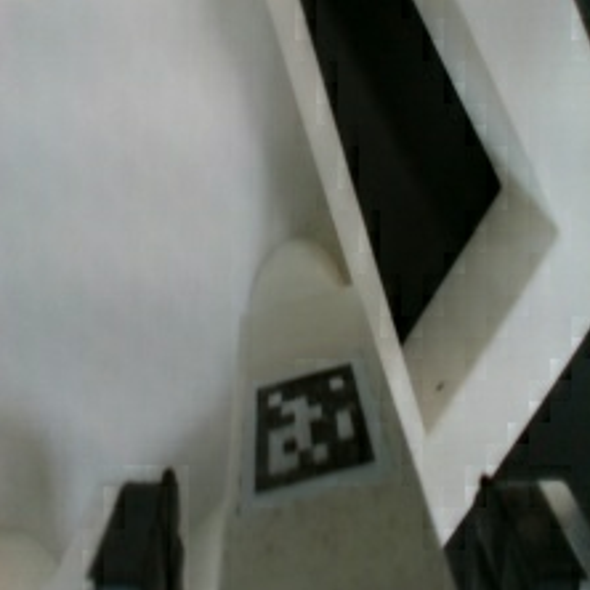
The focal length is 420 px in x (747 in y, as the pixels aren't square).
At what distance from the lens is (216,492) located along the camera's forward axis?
139 millimetres

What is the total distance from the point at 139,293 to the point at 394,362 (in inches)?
3.11

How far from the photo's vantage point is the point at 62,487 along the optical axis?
0.144 m

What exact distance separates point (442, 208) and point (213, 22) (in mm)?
76

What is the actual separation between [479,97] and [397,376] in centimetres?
4.7

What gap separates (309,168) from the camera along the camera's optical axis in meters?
0.128

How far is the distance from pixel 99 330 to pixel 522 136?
125mm

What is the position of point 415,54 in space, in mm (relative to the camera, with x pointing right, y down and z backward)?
(35, -40, -122)

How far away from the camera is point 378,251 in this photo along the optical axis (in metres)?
0.133

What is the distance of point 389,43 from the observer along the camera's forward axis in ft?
0.398

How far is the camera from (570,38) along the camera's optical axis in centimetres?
9.9

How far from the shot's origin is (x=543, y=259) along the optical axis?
0.360 ft

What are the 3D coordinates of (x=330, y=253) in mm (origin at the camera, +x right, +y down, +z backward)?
(11, -7, -132)

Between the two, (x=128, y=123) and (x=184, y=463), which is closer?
(x=128, y=123)

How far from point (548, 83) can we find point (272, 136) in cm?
7.2

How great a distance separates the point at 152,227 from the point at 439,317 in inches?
3.55

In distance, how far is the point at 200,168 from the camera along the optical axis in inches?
4.97

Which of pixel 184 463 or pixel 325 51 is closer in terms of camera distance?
pixel 325 51

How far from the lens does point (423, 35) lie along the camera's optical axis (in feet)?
0.399

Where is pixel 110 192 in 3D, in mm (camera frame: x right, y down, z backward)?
(-55, -17, -126)
